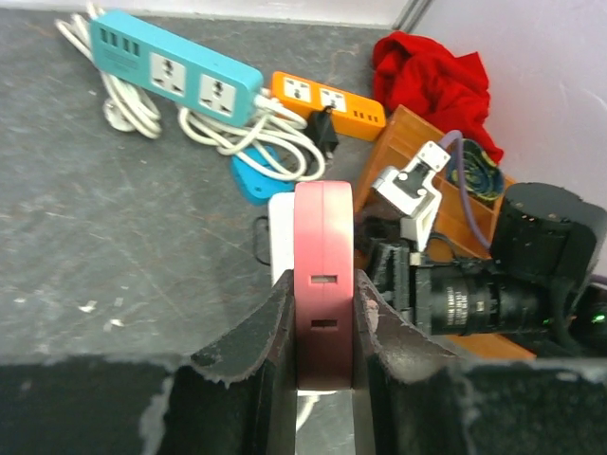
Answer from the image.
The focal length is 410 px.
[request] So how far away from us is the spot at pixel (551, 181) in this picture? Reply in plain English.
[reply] About 61.9 cm from the camera.
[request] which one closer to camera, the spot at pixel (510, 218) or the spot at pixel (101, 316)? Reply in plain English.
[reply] The spot at pixel (510, 218) is in front.
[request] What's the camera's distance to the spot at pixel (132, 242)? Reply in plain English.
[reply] The camera is 37.9 cm from the spot at pixel (132, 242).
